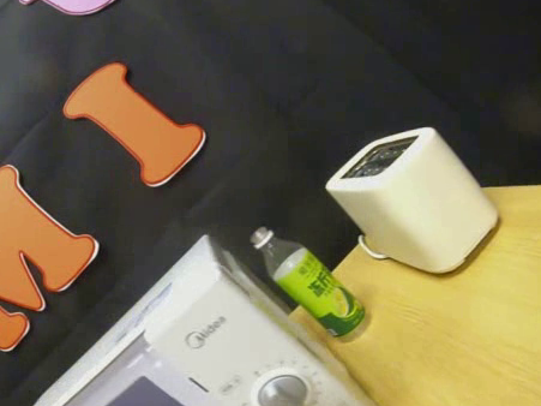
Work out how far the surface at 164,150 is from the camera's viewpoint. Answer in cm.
about 72.5 cm
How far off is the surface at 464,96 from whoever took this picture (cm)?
about 74.3 cm
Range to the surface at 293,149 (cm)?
about 76.5 cm
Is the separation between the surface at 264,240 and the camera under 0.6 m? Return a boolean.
true
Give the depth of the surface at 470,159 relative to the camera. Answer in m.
about 0.814 m
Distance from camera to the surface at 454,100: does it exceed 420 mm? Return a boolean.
true
